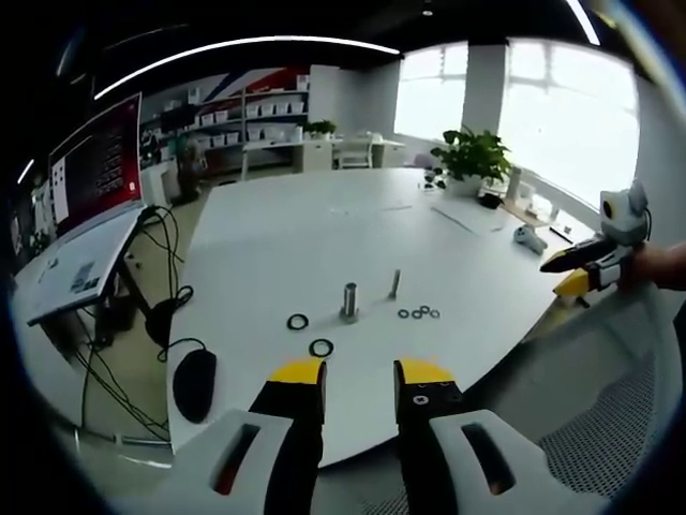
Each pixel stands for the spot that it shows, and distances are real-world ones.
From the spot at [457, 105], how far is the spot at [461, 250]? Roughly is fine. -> Straight-line distance, the spot at [457, 105] to the spot at [461, 250]: 373 centimeters.
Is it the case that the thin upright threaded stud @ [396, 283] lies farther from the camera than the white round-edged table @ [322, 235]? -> no
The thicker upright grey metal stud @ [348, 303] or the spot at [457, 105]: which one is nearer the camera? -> Out of the thicker upright grey metal stud @ [348, 303] and the spot at [457, 105], closest to the camera is the thicker upright grey metal stud @ [348, 303].
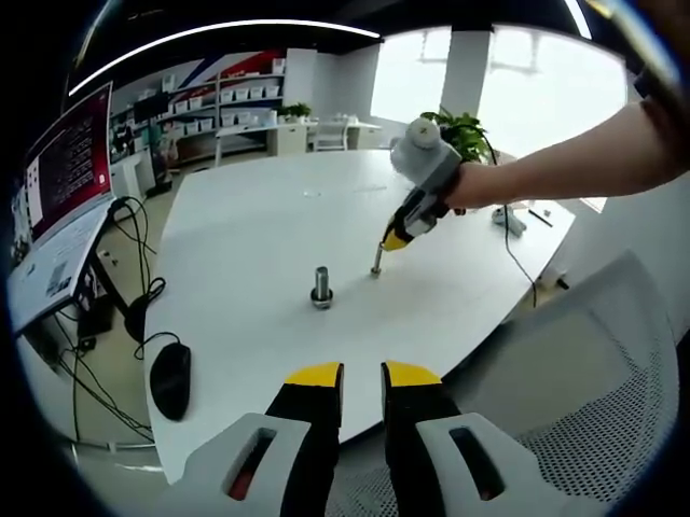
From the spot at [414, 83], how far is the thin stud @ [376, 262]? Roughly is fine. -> Straight-line distance, the spot at [414, 83] to the thin stud @ [376, 262]: 418 centimeters.
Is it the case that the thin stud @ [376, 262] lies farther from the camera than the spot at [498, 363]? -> yes
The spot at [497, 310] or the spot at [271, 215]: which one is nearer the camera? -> Out of the spot at [497, 310] and the spot at [271, 215], closest to the camera is the spot at [497, 310].
